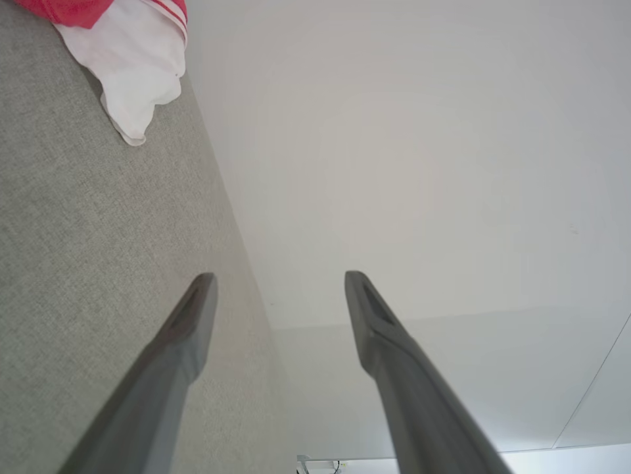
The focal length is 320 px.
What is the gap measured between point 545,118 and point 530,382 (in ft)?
2.601

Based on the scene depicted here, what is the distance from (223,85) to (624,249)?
0.842 m

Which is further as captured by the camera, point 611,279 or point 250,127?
point 611,279

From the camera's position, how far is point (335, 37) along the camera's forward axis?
47.2 centimetres

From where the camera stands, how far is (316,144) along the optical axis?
22.88 inches

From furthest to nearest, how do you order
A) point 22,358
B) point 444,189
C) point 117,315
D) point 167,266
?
point 444,189
point 167,266
point 117,315
point 22,358

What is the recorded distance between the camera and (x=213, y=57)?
1.611 ft

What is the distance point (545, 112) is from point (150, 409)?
0.663 m

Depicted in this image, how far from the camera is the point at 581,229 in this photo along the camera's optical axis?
0.666 meters

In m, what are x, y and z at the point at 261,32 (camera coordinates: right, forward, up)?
(-0.081, 0.471, 0.309)

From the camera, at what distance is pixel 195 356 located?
0.078m

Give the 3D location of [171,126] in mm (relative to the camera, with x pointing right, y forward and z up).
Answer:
(-125, 268, 96)

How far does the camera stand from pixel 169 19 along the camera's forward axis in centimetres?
21.7

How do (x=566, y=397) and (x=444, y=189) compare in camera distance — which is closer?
(x=444, y=189)

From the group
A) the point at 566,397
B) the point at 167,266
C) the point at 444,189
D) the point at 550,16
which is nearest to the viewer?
the point at 167,266

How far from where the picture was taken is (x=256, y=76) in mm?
509

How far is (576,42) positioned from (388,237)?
0.430 metres

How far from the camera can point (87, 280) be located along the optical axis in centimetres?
16.0

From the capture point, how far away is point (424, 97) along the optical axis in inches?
20.58

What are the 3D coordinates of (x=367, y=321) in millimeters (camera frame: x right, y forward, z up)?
(13, 81, -21)

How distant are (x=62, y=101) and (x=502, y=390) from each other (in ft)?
4.017

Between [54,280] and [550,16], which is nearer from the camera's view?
[54,280]

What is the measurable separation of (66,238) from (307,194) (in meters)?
0.516
